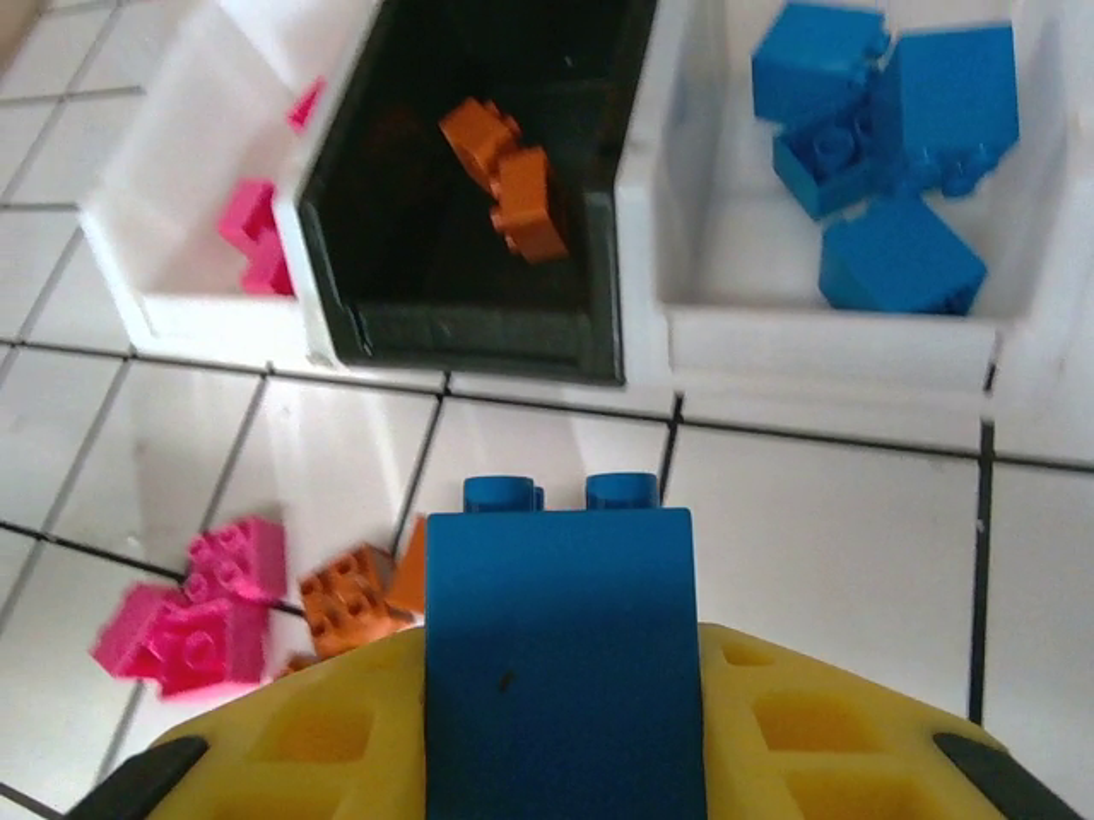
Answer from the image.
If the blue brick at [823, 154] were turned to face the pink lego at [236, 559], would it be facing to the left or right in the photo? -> left
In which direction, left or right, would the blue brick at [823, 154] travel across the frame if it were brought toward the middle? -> left
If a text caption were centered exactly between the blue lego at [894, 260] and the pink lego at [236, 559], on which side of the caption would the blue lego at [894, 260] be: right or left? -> right
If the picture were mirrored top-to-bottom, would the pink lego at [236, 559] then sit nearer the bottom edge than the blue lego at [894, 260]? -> no
